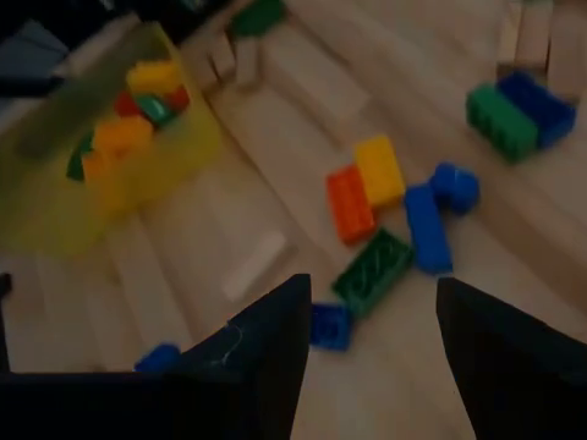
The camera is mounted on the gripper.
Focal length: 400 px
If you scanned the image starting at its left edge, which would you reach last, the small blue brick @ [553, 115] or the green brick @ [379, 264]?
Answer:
The small blue brick
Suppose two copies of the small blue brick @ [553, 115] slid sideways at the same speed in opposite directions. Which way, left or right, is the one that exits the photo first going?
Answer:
Right
